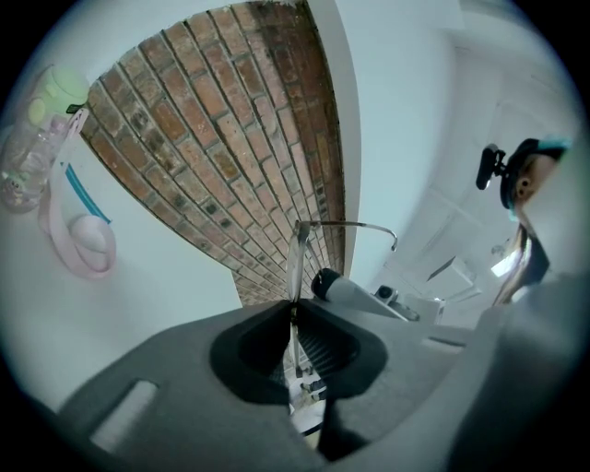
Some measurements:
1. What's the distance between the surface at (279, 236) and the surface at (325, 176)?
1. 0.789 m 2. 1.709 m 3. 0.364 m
3
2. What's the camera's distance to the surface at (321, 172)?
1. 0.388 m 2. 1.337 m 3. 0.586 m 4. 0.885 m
3
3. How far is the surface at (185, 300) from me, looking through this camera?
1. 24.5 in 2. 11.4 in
2
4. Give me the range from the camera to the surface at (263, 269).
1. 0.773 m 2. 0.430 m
1
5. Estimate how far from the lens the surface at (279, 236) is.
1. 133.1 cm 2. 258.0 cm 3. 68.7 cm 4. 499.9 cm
3
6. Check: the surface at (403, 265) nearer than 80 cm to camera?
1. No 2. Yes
1
